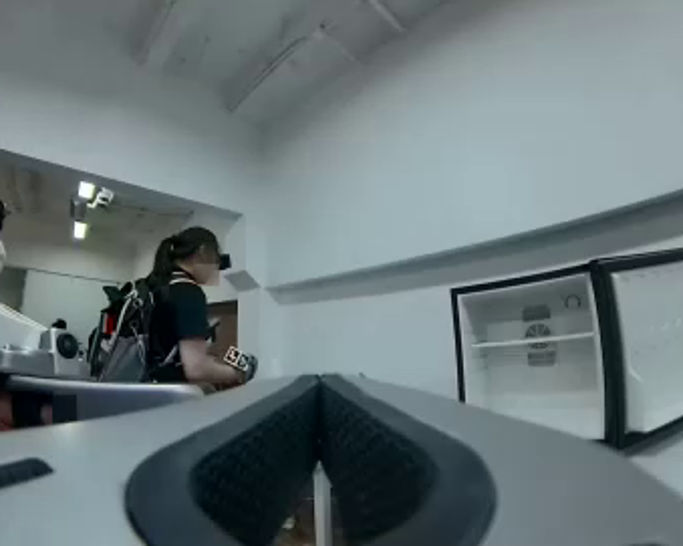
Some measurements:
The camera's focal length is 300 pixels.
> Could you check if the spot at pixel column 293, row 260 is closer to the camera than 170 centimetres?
No.
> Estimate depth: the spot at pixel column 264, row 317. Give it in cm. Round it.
252 centimetres.
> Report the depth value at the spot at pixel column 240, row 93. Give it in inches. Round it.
94 inches.
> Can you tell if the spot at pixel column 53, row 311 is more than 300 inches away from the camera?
No.
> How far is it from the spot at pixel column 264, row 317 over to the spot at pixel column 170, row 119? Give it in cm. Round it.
186 centimetres.
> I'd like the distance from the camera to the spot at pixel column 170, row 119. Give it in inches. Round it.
83 inches.
